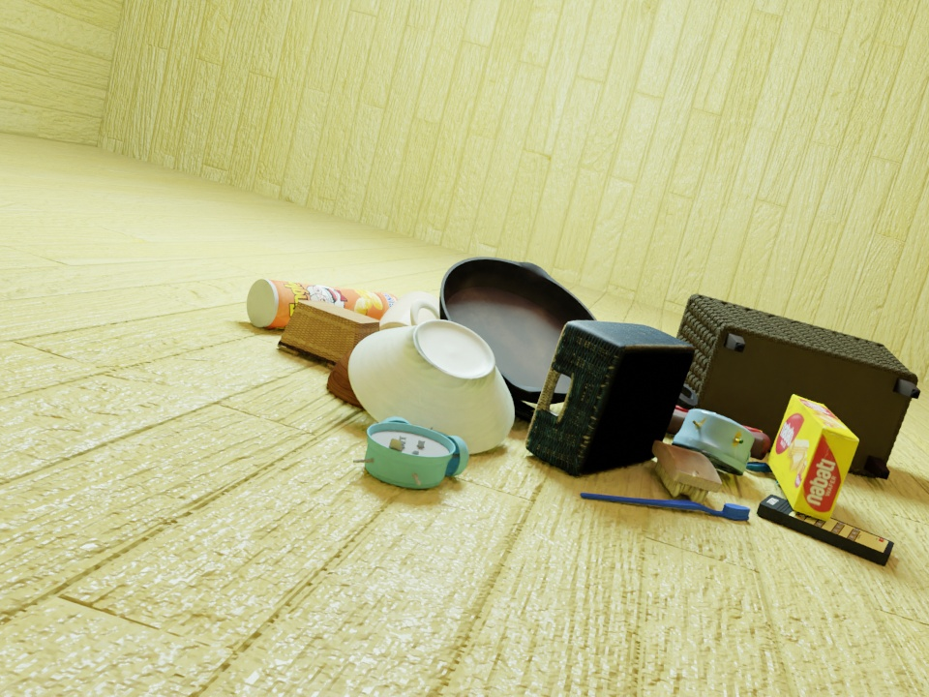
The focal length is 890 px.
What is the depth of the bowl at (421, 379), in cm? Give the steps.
Edge pixels: (351, 387), (507, 387)
Actual size parallel to the image plane ≈ 15.4 cm
Size in pixels = 507 - 351 = 156 px
Distance = focal length * actual size / size in pixels = 890 * 15.4 / 156 = 87.9 cm
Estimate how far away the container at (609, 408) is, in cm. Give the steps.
Edge pixels: (632, 323), (577, 476)
Actual size parallel to the image plane ≈ 17.3 cm
Size in pixels = sqrt((632 - 577)^2 + (476 - 323)^2) = 163 px
Distance = focal length * actual size / size in pixels = 890 * 17.3 / 163 = 94.5 cm
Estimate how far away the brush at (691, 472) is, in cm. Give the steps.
Edge pixels: (654, 466), (721, 486)
Actual size parallel to the image plane ≈ 7.3 cm
Size in pixels = sqrt((721 - 654)^2 + (486 - 466)^2) = 70 px
Distance = focal length * actual size / size in pixels = 890 * 7.3 / 70 = 92.8 cm
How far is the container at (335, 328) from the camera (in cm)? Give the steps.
Edge pixels: (297, 304), (377, 331)
Actual size parallel to the image plane ≈ 10.0 cm
Size in pixels = sqrt((377 - 297)^2 + (331 - 304)^2) = 84 px
Distance = focal length * actual size / size in pixels = 890 * 10.0 / 84 = 106.0 cm
